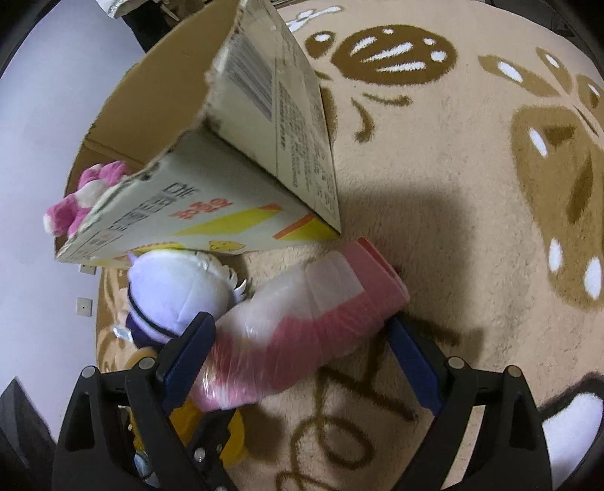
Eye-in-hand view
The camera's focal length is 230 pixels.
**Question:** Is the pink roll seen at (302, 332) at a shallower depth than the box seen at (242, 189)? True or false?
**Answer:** false

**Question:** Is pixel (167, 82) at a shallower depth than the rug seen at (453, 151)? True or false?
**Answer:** false

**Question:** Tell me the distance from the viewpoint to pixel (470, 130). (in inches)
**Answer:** It's 4.3 inches away.

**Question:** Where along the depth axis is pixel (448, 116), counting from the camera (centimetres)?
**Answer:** Around 11.6 centimetres.

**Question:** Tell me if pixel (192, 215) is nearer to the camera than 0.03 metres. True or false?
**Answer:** false

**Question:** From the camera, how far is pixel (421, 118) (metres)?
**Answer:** 0.125 metres.

